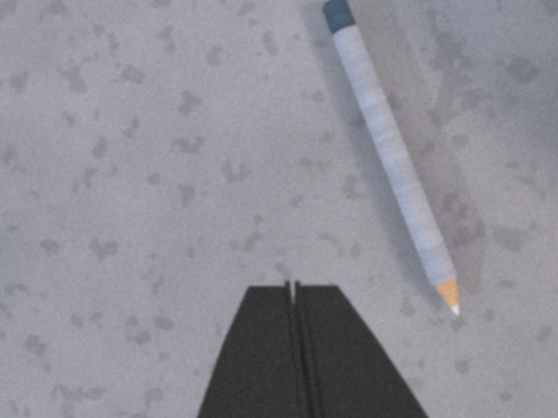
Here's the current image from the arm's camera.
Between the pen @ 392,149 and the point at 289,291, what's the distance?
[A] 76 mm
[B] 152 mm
[A]
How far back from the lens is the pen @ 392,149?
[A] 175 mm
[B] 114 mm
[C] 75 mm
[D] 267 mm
[A]
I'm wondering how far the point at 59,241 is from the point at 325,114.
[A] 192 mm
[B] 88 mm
[B]
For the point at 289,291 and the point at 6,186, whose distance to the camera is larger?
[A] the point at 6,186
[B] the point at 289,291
[A]
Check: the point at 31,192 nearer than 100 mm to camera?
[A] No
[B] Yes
[A]
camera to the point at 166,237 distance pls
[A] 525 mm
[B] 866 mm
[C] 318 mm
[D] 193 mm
[D]
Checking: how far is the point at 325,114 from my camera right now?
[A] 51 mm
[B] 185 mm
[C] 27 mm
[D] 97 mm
[B]
